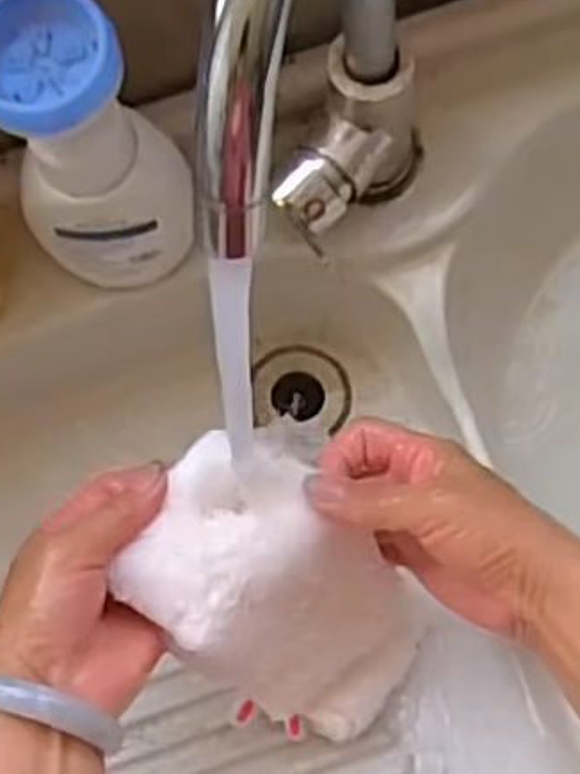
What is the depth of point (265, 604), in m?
0.518
